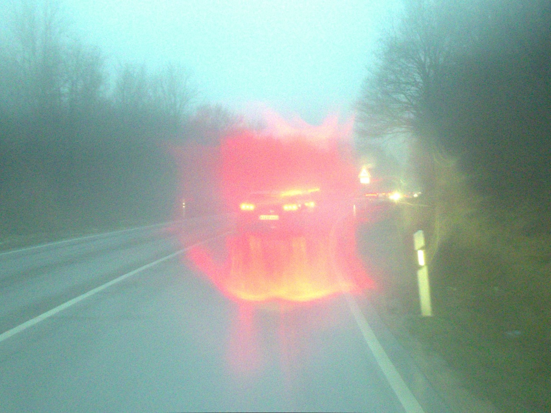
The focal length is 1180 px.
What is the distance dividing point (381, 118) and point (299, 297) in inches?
1938

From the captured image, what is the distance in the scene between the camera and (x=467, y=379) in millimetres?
10122

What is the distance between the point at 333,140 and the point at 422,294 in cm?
6400

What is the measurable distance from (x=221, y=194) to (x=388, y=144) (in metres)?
49.1

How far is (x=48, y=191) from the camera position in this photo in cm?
5304

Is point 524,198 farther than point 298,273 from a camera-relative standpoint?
Yes

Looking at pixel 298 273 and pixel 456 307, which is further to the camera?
pixel 298 273

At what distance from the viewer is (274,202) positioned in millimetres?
29815

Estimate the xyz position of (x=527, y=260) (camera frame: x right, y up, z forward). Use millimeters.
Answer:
(4500, -960, 21166)

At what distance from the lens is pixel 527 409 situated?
859 centimetres

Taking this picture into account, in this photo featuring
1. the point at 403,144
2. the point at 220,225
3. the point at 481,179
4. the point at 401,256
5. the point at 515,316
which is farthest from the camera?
the point at 403,144

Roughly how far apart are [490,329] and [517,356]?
2.14 meters

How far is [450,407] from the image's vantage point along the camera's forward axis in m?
9.01

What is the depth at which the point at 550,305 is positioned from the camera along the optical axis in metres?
15.9

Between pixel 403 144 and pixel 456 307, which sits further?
pixel 403 144

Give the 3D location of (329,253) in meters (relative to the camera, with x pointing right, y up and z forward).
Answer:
(1.36, -1.18, 29.72)

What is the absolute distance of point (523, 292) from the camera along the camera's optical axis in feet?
63.8

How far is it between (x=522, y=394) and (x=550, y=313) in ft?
23.0

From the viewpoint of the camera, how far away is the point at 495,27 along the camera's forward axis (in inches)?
1161

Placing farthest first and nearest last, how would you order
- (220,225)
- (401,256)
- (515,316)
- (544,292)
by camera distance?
1. (220,225)
2. (544,292)
3. (515,316)
4. (401,256)

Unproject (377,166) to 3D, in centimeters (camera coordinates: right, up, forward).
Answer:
(674, 262, 7818)

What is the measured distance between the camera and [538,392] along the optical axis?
9615mm

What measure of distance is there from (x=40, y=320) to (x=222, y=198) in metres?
16.5
